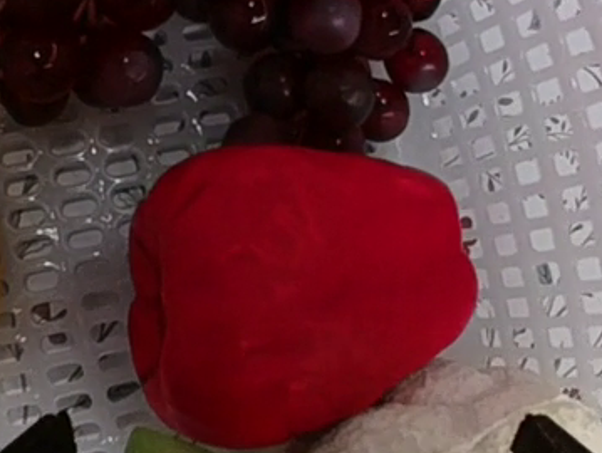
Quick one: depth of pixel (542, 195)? Approx. 0.158 m
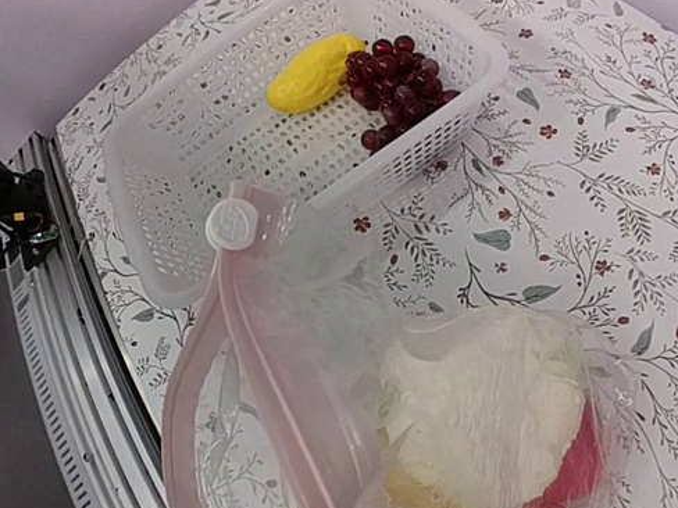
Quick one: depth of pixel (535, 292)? Approx. 0.361 m
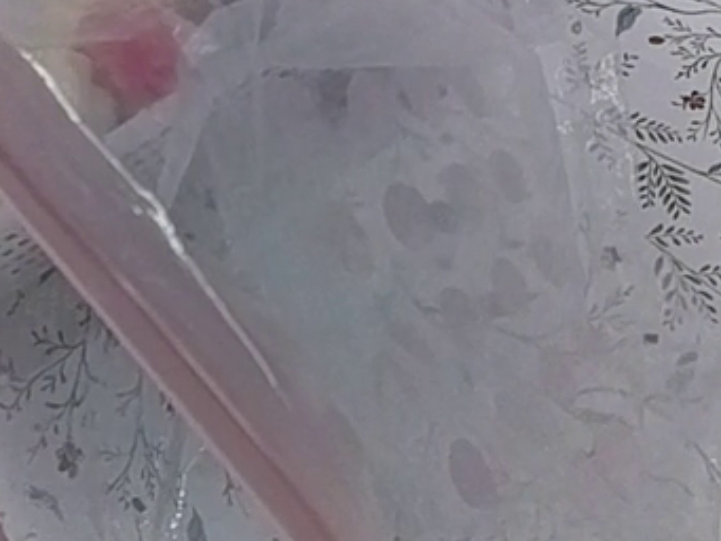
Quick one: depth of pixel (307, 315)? Approx. 0.316 m
